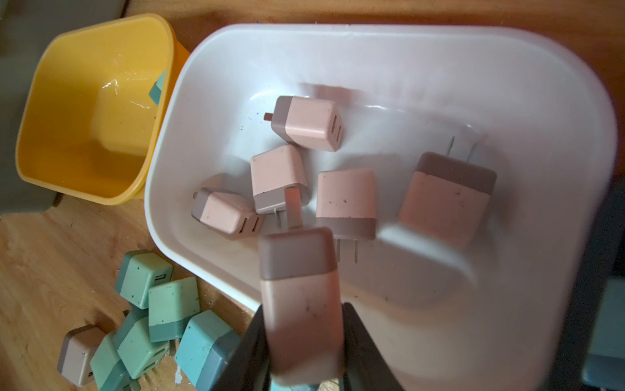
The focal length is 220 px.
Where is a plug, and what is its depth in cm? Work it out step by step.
Pixel: (224, 210)
Edge pixels: (194, 196), (260, 229)
Size in the image = sqrt((260 - 194)**2 + (229 - 196)**2) = 74 px
Physical size ~ 6.0 cm
Distance from the camera = focal length * physical size / size in the image = 220 * 6.0 / 74 = 17.8 cm
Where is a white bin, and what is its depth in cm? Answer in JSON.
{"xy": [463, 315], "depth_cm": 14.2}
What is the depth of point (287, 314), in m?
0.071
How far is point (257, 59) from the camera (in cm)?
17.8
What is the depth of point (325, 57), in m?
0.148
